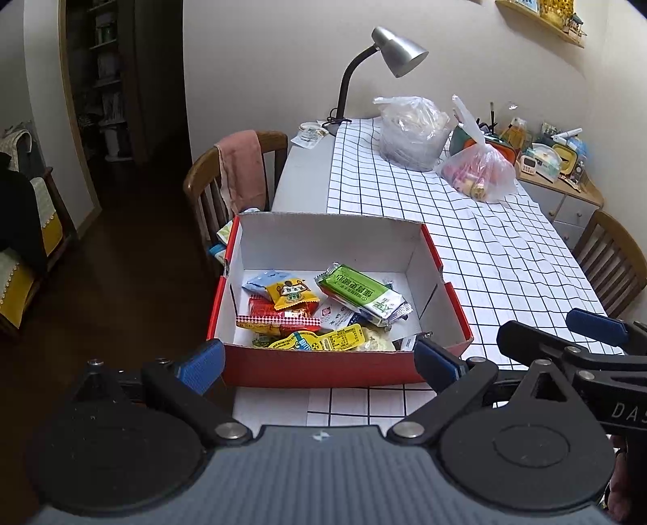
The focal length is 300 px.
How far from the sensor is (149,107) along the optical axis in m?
2.084

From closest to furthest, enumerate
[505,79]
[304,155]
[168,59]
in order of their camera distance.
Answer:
[304,155] → [505,79] → [168,59]

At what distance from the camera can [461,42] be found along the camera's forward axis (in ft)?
2.688

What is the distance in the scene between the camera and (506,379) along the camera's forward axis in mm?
78

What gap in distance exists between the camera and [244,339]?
0.391 m

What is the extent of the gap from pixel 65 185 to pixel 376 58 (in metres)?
1.847

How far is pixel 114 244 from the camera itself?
1.536 metres

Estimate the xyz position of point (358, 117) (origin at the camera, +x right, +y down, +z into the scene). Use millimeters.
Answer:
(148, -593, 1073)

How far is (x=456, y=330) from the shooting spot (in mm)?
324

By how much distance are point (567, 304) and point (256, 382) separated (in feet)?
2.054

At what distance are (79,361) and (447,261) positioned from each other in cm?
145.1

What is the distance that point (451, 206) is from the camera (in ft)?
2.277

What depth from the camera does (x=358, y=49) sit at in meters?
0.888

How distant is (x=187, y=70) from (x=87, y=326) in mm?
1230

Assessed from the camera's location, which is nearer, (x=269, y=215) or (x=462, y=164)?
(x=269, y=215)

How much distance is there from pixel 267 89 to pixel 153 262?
3.464 feet

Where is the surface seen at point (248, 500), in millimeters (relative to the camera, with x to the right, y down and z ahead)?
(-12, 41, 41)

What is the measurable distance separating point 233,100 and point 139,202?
4.210 feet

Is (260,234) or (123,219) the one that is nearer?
(260,234)

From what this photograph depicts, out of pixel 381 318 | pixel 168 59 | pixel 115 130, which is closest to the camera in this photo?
pixel 381 318

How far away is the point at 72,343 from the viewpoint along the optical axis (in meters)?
1.033

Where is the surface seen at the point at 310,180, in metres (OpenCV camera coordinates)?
(-0.024, -0.213, 0.711)

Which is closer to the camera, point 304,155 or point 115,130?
point 304,155
